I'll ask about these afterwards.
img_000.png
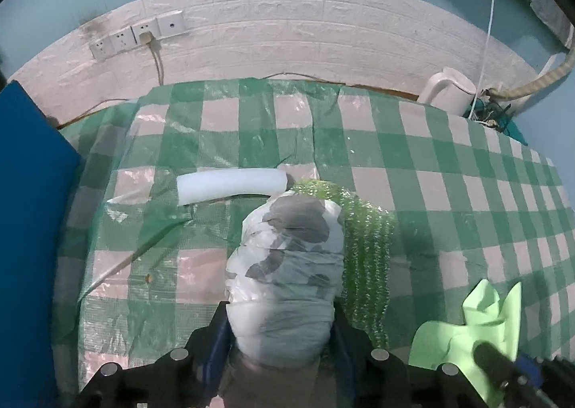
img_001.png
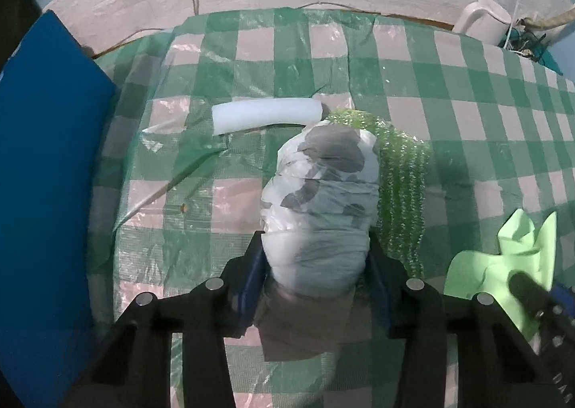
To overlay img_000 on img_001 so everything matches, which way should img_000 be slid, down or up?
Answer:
Up
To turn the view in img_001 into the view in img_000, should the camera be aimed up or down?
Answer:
Up
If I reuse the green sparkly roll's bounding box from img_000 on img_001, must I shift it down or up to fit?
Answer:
Up
